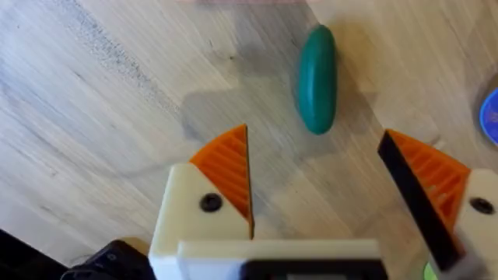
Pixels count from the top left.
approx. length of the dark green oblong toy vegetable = 90 millimetres
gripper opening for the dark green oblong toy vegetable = 31 millimetres
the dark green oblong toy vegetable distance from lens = 229 millimetres
